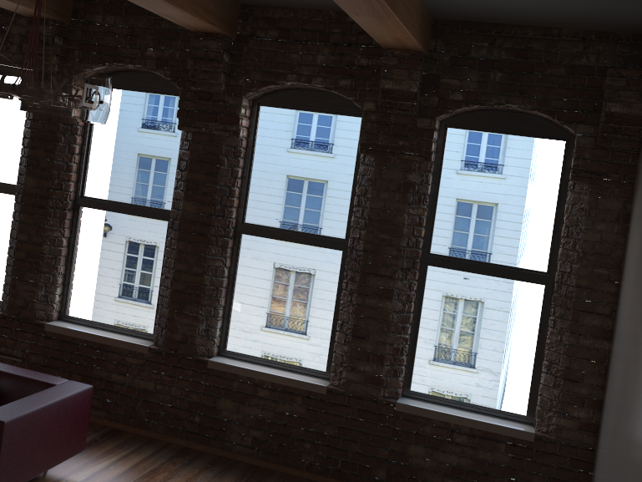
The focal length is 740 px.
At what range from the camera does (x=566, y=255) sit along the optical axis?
4.97 metres

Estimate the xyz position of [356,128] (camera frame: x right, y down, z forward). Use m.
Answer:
(0.26, -0.84, 5.50)

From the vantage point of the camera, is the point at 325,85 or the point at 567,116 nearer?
the point at 567,116

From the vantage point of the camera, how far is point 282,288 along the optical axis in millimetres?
5708

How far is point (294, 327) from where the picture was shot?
5693 millimetres

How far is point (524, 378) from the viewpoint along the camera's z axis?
522cm

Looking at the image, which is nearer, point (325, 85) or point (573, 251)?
point (573, 251)

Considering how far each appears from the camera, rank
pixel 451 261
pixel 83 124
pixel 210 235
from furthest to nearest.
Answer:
pixel 83 124 > pixel 210 235 > pixel 451 261

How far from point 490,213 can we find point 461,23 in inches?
52.9

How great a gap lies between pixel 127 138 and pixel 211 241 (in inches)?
47.1

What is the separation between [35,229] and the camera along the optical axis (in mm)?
6126

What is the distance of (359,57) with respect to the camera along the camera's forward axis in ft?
17.1

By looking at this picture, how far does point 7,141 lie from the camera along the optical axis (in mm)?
6402

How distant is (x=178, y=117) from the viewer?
18.6 ft

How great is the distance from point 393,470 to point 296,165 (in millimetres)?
2317

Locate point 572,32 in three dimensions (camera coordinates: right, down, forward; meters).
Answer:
(1.66, -1.37, 4.79)

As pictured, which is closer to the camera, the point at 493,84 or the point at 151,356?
the point at 493,84

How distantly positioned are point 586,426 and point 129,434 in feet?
11.0

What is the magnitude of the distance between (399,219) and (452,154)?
2.01 ft

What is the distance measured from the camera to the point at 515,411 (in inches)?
207

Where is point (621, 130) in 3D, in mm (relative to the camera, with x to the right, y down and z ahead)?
(1918, -702, 4658)

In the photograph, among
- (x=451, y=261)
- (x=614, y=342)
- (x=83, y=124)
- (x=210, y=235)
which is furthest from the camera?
(x=83, y=124)

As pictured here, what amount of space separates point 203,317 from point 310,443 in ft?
4.03
